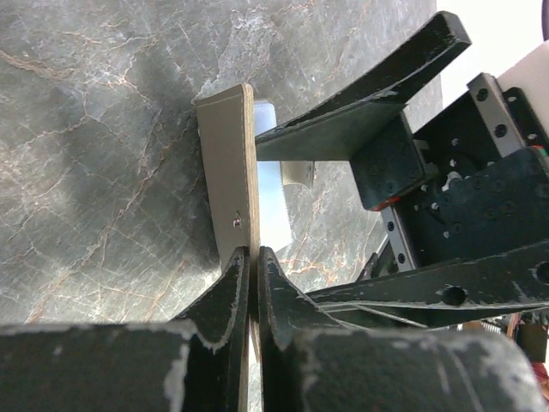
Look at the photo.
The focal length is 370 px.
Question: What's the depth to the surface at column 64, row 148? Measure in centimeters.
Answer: 14.9

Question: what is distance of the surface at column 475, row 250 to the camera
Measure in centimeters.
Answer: 17.0

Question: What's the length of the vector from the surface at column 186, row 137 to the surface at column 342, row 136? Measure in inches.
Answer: 3.5

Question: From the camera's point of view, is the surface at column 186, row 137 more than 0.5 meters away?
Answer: no

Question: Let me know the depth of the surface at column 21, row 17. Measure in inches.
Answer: 5.2

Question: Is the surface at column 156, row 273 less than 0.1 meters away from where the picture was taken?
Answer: no

